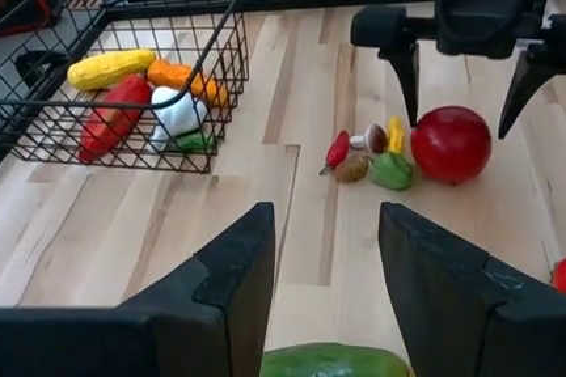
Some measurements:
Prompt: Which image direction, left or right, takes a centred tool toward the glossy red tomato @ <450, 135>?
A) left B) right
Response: B)

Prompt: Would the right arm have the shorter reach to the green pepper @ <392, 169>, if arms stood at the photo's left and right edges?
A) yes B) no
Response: A)

